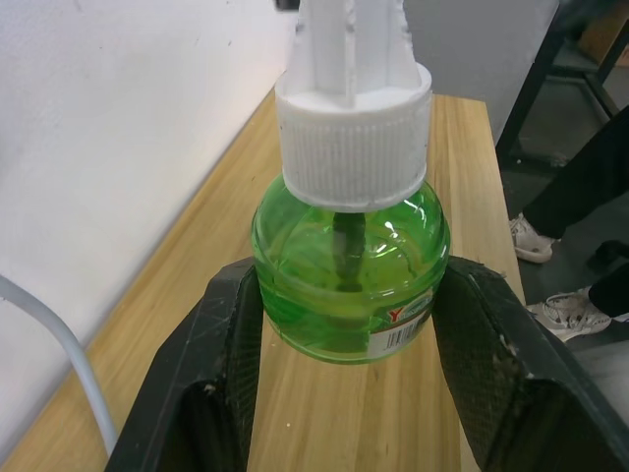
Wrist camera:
- From the camera's point of view, is the point at x=444, y=232 or the point at x=535, y=234 farther away?
- the point at x=535, y=234
- In this picture, how far from the camera is the point at x=423, y=210 in centimeters? Roughly is fine.
- about 8 cm
- The point at x=507, y=349 and the point at x=423, y=210: distance in centimeters? Roughly is fine.
- about 3 cm
- What's the distance to the point at x=128, y=36 from the camera position in centimeters? Roughly is fine.
- about 25 cm
- Which is at a greater distance from the camera, the point at x=54, y=79 or the point at x=507, y=349?
- the point at x=54, y=79
